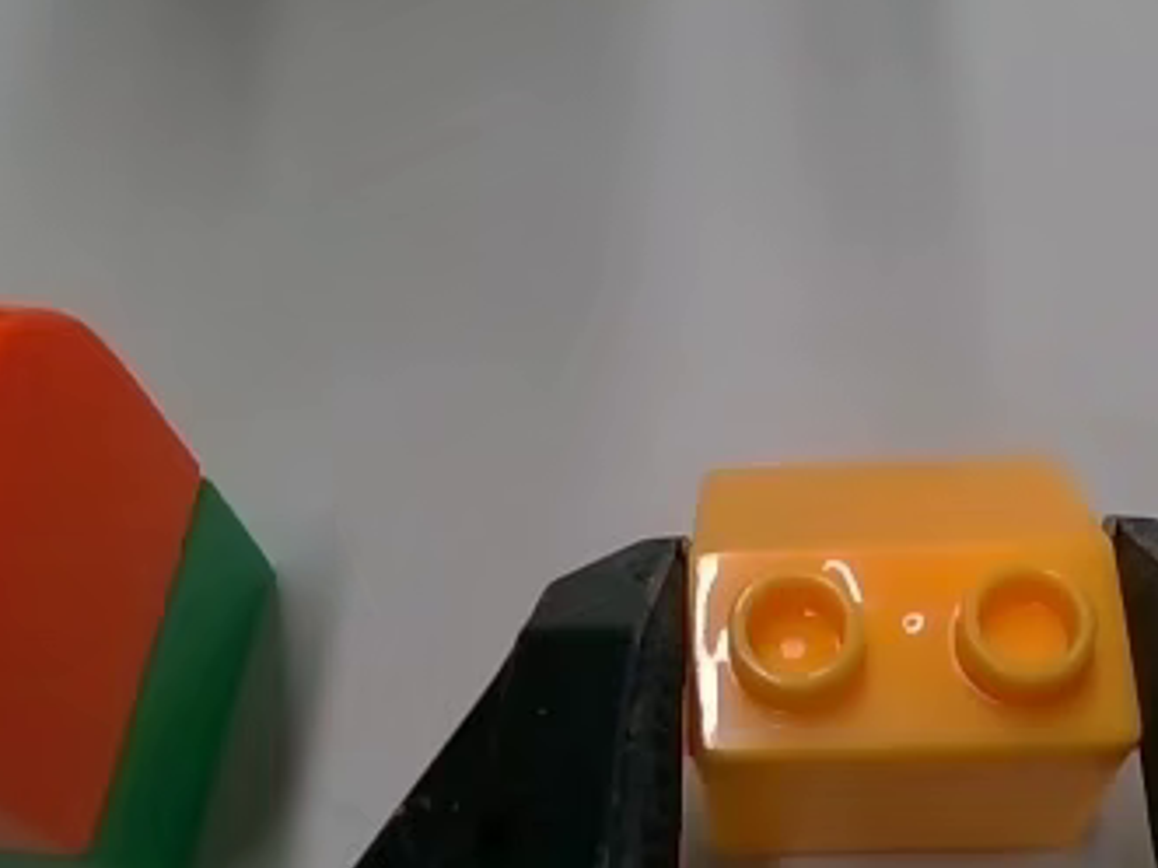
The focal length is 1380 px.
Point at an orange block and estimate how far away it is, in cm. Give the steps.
Location: (907, 684)
Endpoints: (693, 660), (1126, 653)
Size in pixels = sqrt((1126 - 693)^2 + (660 - 653)^2) = 433 px
Physical size ≈ 2.9 cm
Depth = focal length * physical size / size in pixels = 1380 * 2.9 / 433 = 9.2 cm
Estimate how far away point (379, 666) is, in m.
0.124
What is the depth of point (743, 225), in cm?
14.9
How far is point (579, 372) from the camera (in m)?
0.140
